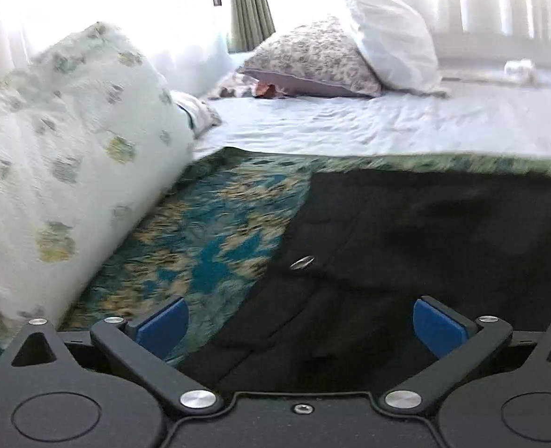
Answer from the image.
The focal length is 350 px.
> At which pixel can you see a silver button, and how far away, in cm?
301,262, 30 cm
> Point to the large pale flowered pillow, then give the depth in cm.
52,171, 33 cm
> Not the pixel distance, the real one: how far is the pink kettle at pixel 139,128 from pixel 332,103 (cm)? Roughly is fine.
I can't spot any pink kettle.
